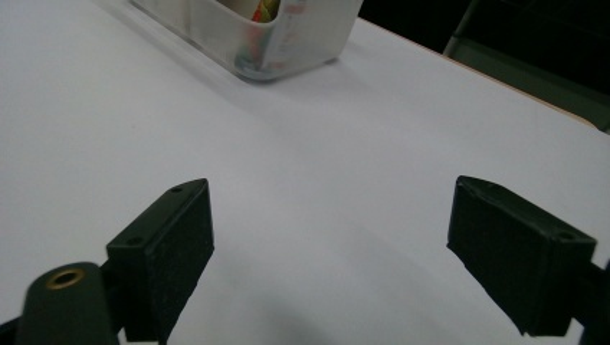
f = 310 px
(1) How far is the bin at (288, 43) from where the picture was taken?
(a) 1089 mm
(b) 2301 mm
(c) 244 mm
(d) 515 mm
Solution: (c) 244 mm
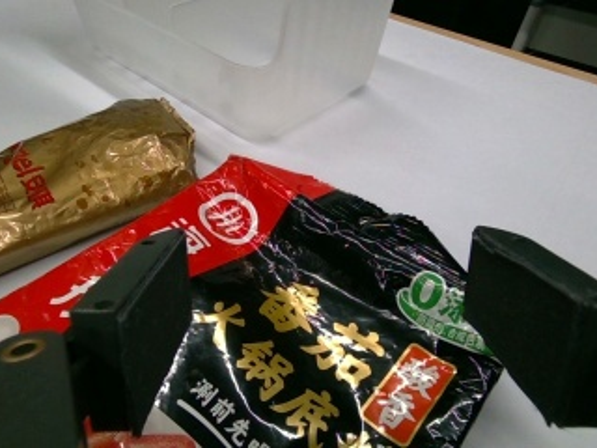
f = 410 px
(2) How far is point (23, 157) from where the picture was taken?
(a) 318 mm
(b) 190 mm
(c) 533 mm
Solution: (b) 190 mm
